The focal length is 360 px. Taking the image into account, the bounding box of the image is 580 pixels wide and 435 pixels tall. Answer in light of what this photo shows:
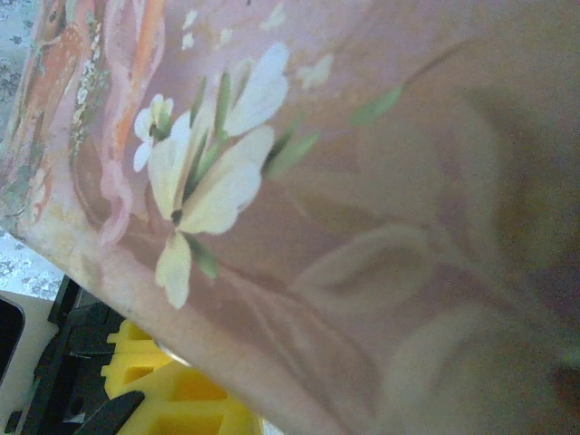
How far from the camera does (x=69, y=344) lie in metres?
0.133

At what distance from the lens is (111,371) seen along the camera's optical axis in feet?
0.390

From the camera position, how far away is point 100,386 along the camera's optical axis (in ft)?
0.402

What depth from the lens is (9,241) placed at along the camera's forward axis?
56.9 cm

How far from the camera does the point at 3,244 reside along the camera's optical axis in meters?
0.564

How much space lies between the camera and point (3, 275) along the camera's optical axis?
571 mm

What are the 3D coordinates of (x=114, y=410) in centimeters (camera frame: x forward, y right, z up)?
(5.8, -2.9, -3.2)

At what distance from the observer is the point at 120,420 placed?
0.057 metres

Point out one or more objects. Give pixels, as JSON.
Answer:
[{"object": "pink flowered box", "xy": [362, 181]}]

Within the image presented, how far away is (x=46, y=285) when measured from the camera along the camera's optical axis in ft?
2.032

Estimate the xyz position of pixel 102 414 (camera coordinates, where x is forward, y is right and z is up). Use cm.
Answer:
(5.8, -3.1, -3.2)
